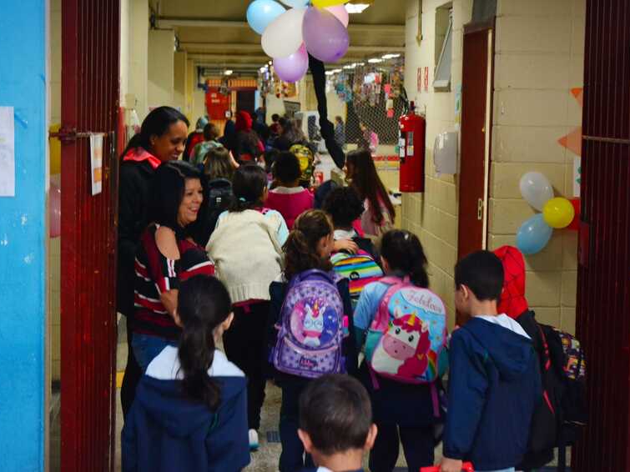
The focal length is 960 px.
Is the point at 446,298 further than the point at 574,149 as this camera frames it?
Yes

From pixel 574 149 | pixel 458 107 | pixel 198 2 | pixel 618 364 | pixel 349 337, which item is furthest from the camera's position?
pixel 198 2

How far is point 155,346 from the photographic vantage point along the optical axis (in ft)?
13.5

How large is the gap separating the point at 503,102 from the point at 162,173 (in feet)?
9.70

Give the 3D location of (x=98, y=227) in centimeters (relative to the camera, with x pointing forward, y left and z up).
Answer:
(397, 90, 4)

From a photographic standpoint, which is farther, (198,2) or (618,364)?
(198,2)

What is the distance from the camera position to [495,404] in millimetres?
3482

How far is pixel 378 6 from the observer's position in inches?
515

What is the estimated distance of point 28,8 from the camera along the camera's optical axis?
3084 millimetres

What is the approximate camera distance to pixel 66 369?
3.43m

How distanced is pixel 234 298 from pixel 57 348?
5.61 feet

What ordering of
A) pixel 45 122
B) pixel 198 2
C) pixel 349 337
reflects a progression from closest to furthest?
pixel 45 122
pixel 349 337
pixel 198 2

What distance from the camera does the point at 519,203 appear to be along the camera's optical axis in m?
6.50

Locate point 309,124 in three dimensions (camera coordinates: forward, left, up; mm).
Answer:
(18047, 110, 2092)

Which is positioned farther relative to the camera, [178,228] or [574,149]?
[574,149]

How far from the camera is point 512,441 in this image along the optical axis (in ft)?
11.6

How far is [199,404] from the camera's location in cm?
306

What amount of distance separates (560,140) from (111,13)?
3.34 m

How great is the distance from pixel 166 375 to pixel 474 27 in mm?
4575

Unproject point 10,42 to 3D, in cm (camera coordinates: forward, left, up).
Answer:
(308, 98, 62)

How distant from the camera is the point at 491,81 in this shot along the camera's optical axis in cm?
645

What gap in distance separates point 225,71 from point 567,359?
121 ft

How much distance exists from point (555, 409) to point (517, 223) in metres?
2.84
